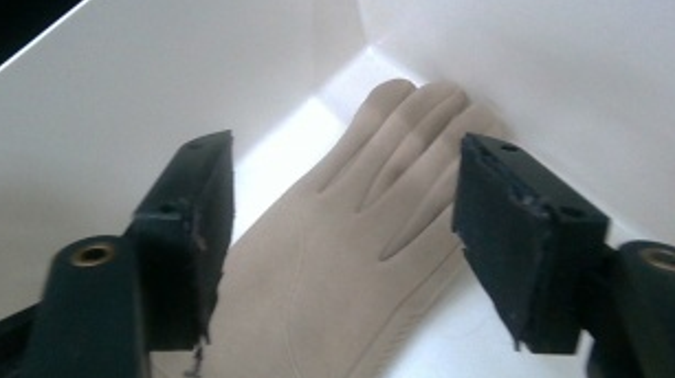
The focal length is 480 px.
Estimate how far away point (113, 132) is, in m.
0.22
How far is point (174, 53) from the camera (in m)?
0.22
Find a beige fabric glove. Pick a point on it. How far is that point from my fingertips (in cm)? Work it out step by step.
Where the fingertips would meet: pixel (336, 176), depth: about 11.2 cm
Beige fabric glove: pixel (341, 264), depth: about 20.8 cm
Ahead = object depth - fingertip depth = 20.8 - 11.2 = 9.6 cm
Right of the fingertips: about 1.0 cm
Down from the fingertips: about 4.4 cm
Distance = sqrt(ahead^2 + right^2 + down^2) = sqrt(9.6^2 + 1.0^2 + 4.4^2) = 10.6 cm
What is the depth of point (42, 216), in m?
0.23
